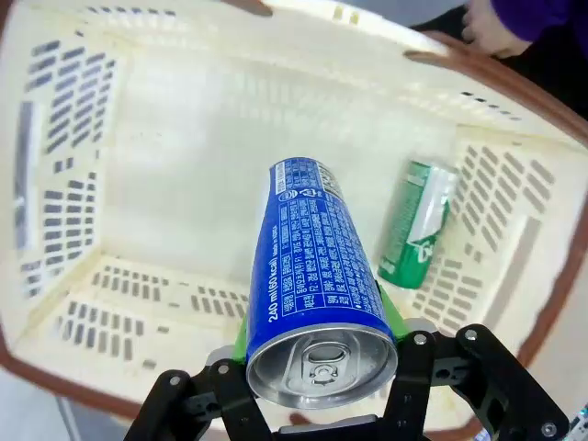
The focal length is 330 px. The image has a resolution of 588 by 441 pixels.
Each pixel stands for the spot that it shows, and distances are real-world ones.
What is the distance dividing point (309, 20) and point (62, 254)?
0.27m

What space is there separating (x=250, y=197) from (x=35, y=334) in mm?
242

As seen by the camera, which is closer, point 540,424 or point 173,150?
point 540,424

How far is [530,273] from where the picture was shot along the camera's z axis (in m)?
0.20

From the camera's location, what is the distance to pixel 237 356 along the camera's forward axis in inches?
4.16

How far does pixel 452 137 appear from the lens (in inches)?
12.91

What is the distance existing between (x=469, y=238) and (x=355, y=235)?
196mm

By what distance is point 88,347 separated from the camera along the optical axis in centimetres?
20.9

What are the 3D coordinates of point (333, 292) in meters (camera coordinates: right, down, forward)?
(0.012, 0.021, 0.105)

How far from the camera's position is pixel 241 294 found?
1.133 ft

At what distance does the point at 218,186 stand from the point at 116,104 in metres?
0.14

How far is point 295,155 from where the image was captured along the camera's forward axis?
326 millimetres

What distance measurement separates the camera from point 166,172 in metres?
0.32

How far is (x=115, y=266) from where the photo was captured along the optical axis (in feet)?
1.06

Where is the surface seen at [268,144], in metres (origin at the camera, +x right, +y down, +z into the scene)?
(-0.026, -0.080, 0.322)

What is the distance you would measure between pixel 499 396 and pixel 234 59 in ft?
1.06

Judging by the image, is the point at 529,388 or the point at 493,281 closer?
the point at 529,388

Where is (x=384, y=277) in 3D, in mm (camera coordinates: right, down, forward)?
(94, 54, 341)

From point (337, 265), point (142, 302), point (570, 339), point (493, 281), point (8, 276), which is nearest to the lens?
point (337, 265)

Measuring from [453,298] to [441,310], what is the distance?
0.86 inches

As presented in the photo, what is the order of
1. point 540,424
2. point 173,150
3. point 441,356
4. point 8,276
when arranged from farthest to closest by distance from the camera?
point 173,150 > point 8,276 > point 441,356 > point 540,424

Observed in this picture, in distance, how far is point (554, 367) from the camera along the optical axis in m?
0.49

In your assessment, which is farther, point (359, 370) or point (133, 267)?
point (133, 267)
